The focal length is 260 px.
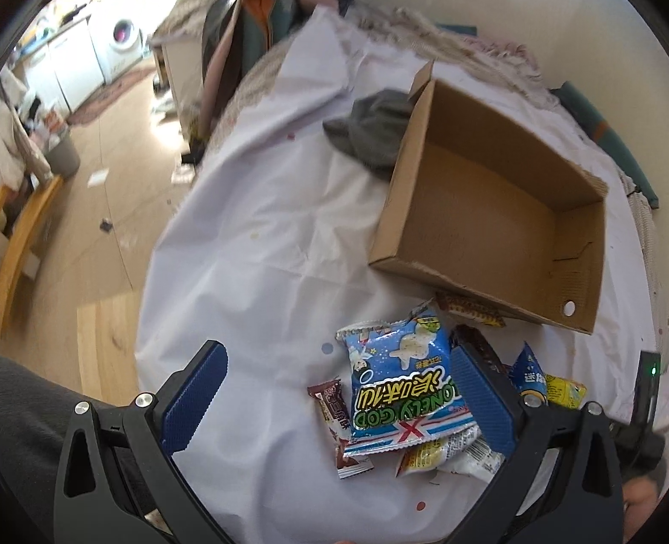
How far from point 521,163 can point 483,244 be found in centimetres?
11.8

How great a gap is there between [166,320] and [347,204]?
229mm

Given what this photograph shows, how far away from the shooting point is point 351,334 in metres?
0.21

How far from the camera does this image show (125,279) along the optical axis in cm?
66.1

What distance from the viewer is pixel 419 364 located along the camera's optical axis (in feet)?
0.55

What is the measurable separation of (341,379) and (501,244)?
25.0 cm

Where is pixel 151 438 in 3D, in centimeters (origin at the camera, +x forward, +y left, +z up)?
(4.6, 4.9, -4.5)

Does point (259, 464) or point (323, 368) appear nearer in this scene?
point (259, 464)

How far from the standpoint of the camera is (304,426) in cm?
19.1

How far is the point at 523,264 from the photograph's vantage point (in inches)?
11.16

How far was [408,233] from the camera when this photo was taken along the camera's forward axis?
0.28m

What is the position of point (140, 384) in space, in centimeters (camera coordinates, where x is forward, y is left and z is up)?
(18.4, 18.7, -10.9)

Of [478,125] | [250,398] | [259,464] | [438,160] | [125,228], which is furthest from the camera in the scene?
[125,228]

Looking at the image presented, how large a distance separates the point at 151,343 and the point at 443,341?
263 millimetres

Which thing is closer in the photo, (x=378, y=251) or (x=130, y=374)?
(x=378, y=251)

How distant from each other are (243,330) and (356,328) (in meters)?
0.10

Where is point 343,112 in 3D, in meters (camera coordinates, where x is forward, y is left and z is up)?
(0.359, -0.014, 0.251)

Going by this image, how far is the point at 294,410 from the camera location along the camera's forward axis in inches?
7.80

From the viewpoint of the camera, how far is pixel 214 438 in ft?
0.54

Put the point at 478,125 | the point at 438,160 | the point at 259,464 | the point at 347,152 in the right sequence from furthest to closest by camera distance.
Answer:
the point at 347,152, the point at 438,160, the point at 478,125, the point at 259,464

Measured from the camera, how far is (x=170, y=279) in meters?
0.23

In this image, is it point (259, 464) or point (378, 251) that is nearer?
point (259, 464)

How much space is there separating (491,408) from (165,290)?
0.908 ft
